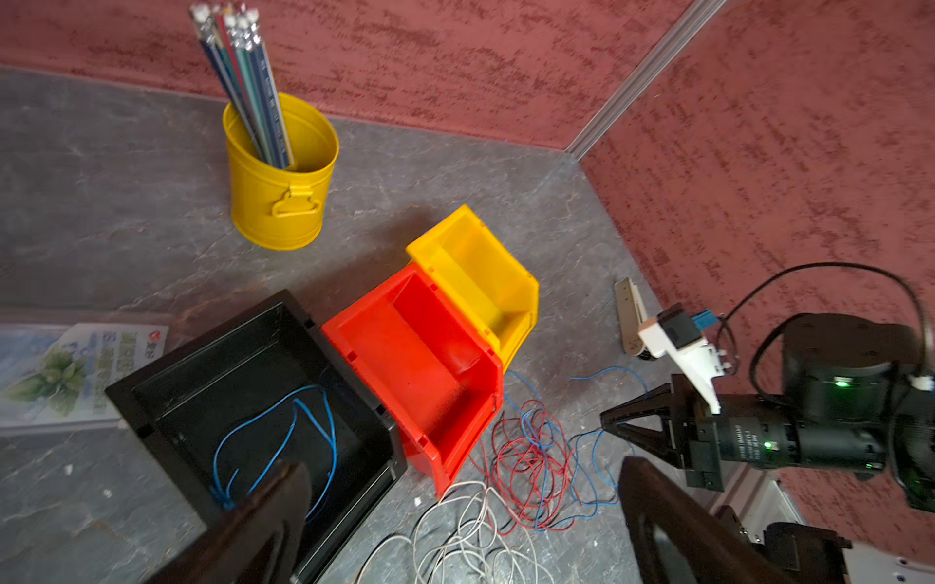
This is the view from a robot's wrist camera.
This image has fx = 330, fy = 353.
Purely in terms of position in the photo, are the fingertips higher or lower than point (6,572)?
The fingertips are higher in the photo.
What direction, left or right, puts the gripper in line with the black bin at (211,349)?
My answer: left.
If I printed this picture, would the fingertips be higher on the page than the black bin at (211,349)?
No.
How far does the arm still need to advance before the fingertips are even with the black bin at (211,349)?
Approx. 13.1 centimetres.
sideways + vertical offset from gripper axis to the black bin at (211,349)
The gripper should go 18.2 centimetres left and 5.5 centimetres down.
